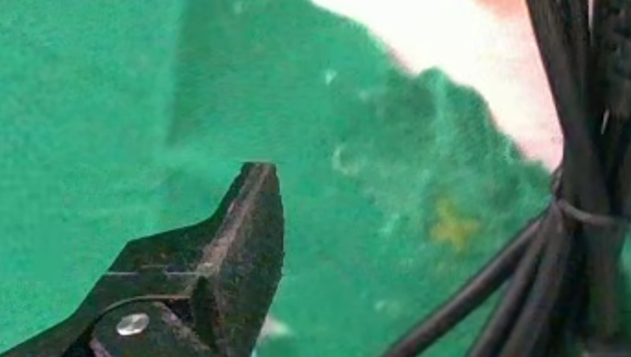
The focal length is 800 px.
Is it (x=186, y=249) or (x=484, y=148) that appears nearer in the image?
(x=186, y=249)

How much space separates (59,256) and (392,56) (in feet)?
0.423

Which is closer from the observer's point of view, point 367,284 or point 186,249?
point 186,249

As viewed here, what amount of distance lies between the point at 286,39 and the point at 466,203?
61 mm

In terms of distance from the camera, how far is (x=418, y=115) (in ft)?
0.641

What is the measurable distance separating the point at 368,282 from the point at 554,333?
61mm

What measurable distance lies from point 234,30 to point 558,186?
0.303 feet

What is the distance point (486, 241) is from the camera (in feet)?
0.654

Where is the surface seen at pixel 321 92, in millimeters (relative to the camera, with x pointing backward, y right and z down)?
(-205, 2, -22)

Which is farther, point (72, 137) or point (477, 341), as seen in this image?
point (72, 137)

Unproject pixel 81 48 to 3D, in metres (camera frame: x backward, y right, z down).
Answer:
(-0.231, -0.061, -0.035)

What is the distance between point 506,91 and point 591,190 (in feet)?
0.121

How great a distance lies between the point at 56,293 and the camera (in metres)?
0.271

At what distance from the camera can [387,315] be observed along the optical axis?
221mm

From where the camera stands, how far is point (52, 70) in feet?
0.781

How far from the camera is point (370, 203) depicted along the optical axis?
0.690 ft

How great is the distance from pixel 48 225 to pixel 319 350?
0.090 metres

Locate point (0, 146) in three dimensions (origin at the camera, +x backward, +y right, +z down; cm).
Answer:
(-25.6, -8.9, -1.0)

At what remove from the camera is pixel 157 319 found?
11.4 cm

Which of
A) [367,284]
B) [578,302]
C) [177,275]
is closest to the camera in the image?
[177,275]

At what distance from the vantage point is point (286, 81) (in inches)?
8.20

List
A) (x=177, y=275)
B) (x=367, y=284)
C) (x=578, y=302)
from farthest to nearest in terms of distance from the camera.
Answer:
(x=367, y=284) > (x=578, y=302) > (x=177, y=275)

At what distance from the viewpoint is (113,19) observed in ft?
0.734
